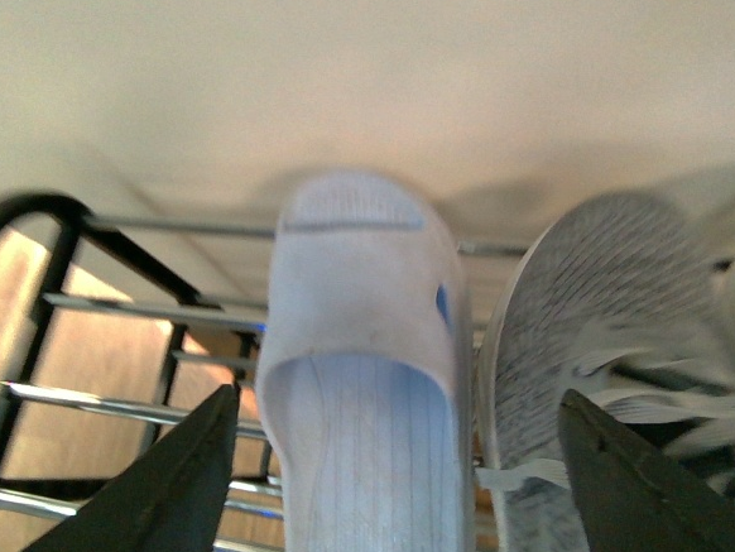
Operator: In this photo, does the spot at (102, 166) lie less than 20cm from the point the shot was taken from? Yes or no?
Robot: No
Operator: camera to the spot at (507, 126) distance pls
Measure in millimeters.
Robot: 217mm
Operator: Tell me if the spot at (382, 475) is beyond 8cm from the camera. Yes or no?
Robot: Yes
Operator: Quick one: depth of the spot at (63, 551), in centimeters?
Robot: 5.7cm
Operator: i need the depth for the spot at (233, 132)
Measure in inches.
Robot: 9.4in
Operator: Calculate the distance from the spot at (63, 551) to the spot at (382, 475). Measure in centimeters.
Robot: 15.3cm
